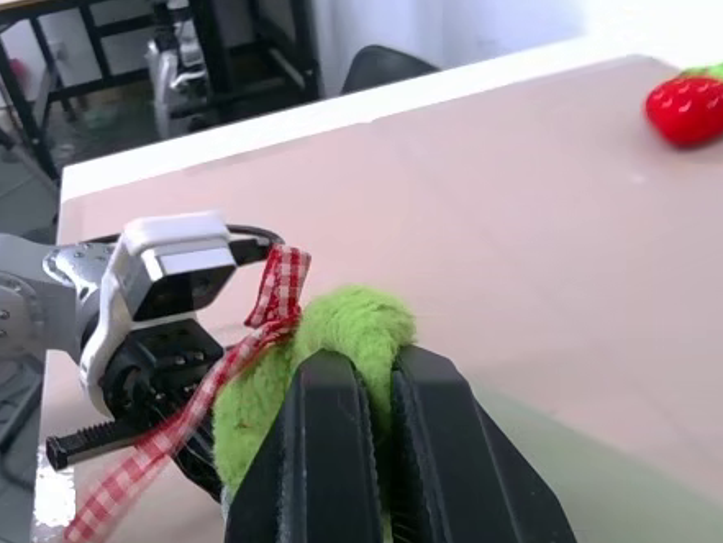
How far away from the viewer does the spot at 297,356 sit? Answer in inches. Around 4.4 in.
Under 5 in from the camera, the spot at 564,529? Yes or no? yes
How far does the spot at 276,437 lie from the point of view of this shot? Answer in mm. 73 mm from the camera.
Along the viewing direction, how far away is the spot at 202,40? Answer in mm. 1289 mm, roughly.
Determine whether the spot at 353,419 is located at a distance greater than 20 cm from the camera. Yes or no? no
